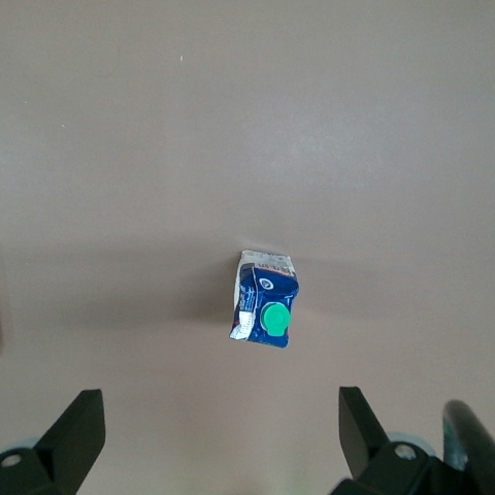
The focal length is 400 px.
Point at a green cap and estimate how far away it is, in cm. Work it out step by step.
Location: (276, 317)
Edge pixels: (275, 302), (275, 336)
Size in pixels = 336 - 302 = 34 px
Actual size ≈ 3.7 cm
Depth = focal length · actual size / size in pixels = 400 · 3.7 / 34 = 43.5 cm
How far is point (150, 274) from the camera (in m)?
0.632
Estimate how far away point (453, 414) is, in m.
0.175
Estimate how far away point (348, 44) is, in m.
0.578
